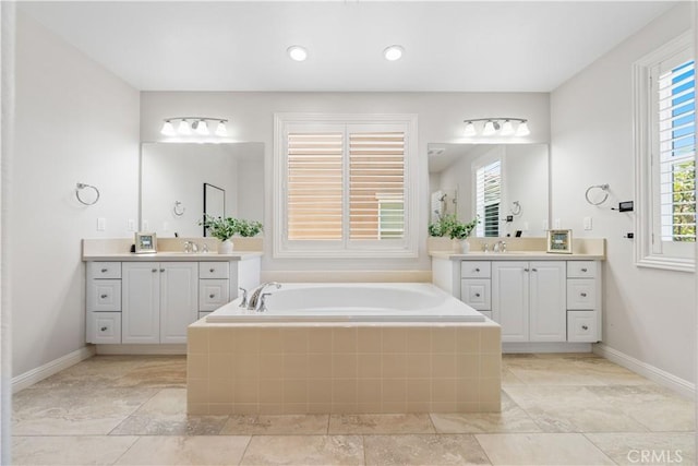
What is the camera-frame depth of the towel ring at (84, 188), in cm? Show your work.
Edge pixels: (74, 194), (100, 194)
Real size parallel to the image plane ≈ 19.5 cm
Apparent size = 100 - 74 = 26 px
Focal length ≈ 370 px
Distance = focal length × real size / apparent size = 370 × 19.5 / 26 = 277.5 cm
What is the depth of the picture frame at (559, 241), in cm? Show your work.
Edge pixels: (559, 229), (559, 253)
Real size parallel to the image plane ≈ 21.3 cm
Apparent size = 253 - 229 = 24 px
Distance = focal length × real size / apparent size = 370 × 21.3 / 24 = 328.4 cm
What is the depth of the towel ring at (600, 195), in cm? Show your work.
Edge pixels: (584, 195), (609, 195)
Real size parallel to the image plane ≈ 19.6 cm
Apparent size = 609 - 584 = 25 px
Distance = focal length × real size / apparent size = 370 × 19.6 / 25 = 290.1 cm
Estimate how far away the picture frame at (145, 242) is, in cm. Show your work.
Edge pixels: (134, 243), (156, 243)
Real size parallel to the image plane ≈ 20.1 cm
Apparent size = 156 - 134 = 22 px
Distance = focal length × real size / apparent size = 370 × 20.1 / 22 = 338.0 cm
